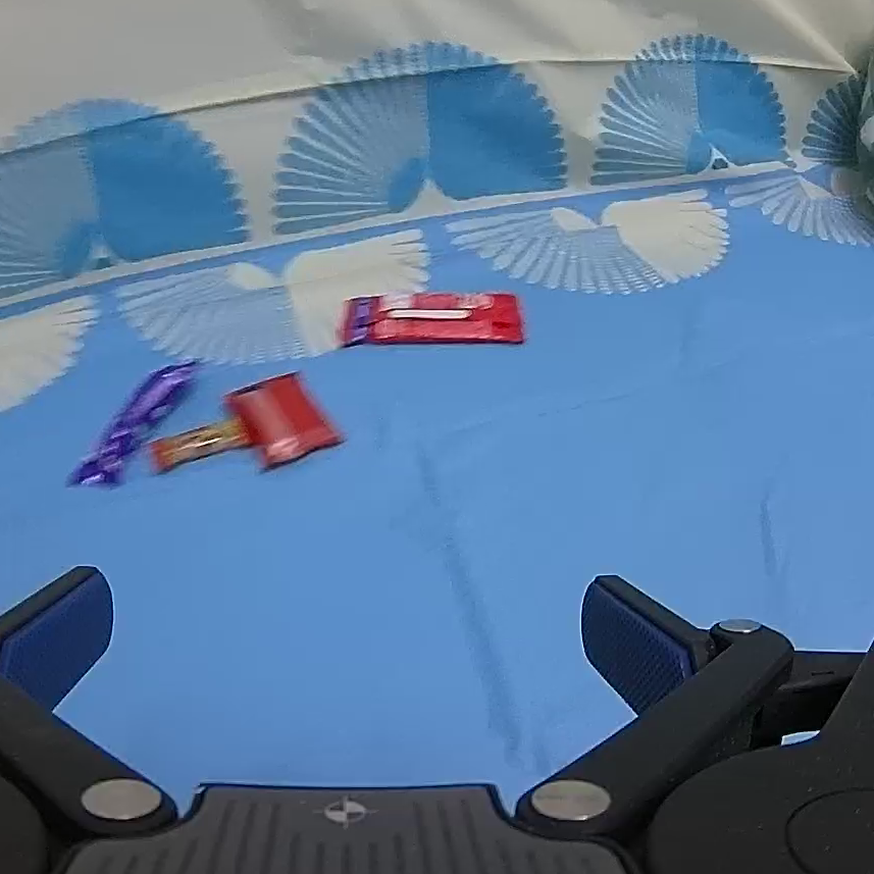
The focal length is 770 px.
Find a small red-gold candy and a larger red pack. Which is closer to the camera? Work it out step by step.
Small red-gold candy: pixel (197, 447), depth ≈ 50.0 cm
Larger red pack: pixel (438, 318), depth ≈ 58.5 cm
Comparison: 50.0 < 58.5
Answer: small red-gold candy
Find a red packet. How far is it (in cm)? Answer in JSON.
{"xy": [279, 417], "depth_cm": 50.9}
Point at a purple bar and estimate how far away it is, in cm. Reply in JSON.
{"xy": [135, 421], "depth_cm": 52.0}
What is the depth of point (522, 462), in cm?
46.5
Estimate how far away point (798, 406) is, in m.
0.465
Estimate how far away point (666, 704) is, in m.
0.071
